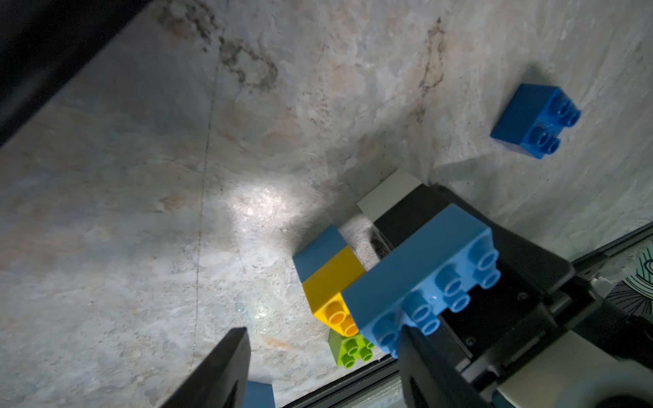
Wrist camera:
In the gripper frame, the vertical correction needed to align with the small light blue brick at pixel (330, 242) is 1.4 centimetres up.
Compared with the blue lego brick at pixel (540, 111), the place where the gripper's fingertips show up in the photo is lower.
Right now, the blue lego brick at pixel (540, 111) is 16.2 centimetres from the gripper tips.
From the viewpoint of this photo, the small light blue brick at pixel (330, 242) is 12.7 centimetres away.
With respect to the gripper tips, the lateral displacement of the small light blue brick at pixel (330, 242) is 0.4 centimetres to the right.
